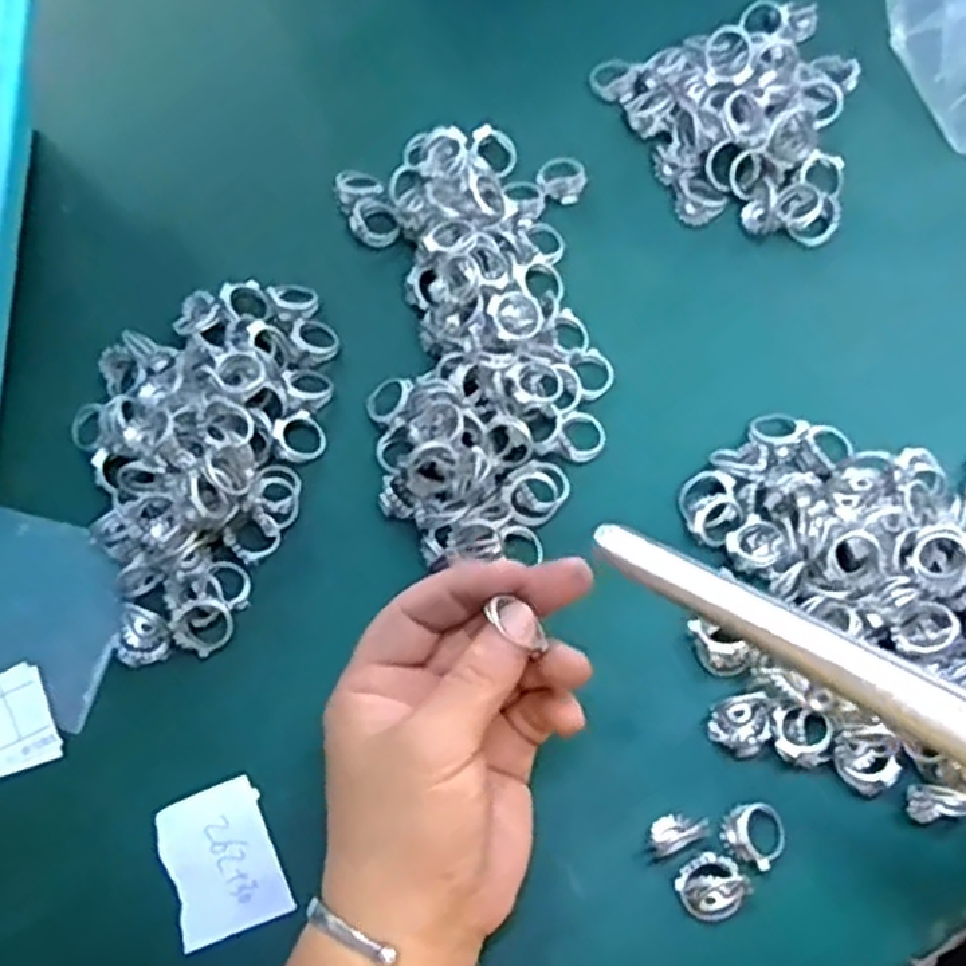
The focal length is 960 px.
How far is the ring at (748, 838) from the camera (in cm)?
34.6
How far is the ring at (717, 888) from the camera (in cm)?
34.1
